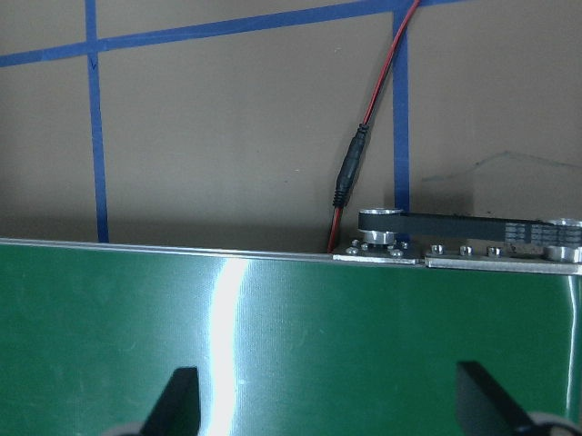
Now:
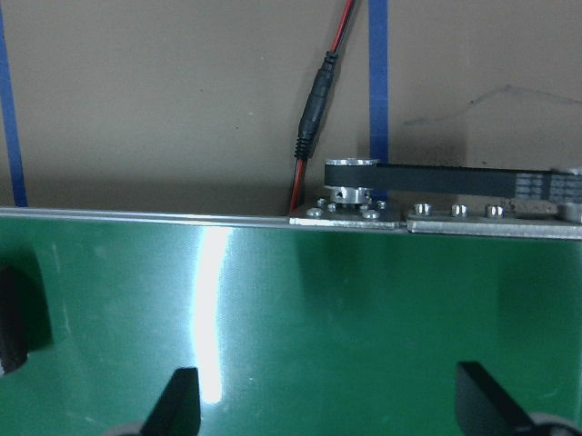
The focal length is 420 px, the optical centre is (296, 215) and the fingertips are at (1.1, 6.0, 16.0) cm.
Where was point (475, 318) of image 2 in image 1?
[478, 335]
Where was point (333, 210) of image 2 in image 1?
[365, 249]
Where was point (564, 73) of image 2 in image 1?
[551, 142]
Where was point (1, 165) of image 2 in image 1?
[89, 209]
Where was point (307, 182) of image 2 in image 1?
[343, 225]
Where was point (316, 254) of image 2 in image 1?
[345, 283]
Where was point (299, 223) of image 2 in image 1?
[340, 259]
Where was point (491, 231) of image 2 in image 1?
[490, 267]
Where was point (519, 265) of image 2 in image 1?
[513, 293]
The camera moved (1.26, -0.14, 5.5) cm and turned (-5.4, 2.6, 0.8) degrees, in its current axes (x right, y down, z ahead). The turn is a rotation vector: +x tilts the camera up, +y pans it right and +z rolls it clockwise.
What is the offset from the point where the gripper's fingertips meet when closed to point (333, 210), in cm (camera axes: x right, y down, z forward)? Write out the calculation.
Same point in image 1: (365, 249)
Lens distortion: small, but the shift is too small to rely on once the turn is undone
Estimated depth ~ 19.5 cm
Right of the camera = (x - centre x) * depth / focal length = (333 - 296) * 19.5 / 420 = 1.7 cm
Down from the camera = (y - centre y) * depth / focal length = (210 - 215) * 19.5 / 420 = -0.2 cm
Offset = (right, down, depth) - fingertips = (1.7, -0.2, 19.5) - (1.1, 6.0, 16.0) = (0.6, -6.2, 3.5) cm
Between the fingers? no
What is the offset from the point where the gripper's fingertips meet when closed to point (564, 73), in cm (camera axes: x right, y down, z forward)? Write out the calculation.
Same point in image 1: (551, 142)
Lens distortion: small
Without the rotation = (551, 142) rotated by (5.4, -2.6, -0.8) degrees = (529, 99)
Parallax in x = 529 - 564 = -35 px
Pixels from centre = 529 - 296 = 233 px
Depth = (focal length * move right - pixels from centre * move ahead) / parallax = (420 * 1.26 - 233 * 5.5) / (-35) = (529.2 - 1281.5) / (-35) = -752.3 / (-35) = 21.5 cm
Right of the camera = (x - centre x) * depth / focal length = (564 - 296) * 21.5 / 420 = 13.7 cm
Down from the camera = (y - centre y) * depth / focal length = (73 - 215) * 21.5 / 420 = -7.3 cm
Offset = (right, down, depth) - fingertips = (13.7, -7.3, 21.5) - (1.1, 6.0, 16.0) = (12.6, -13.3, 5.5) cm
Between the fingers? no
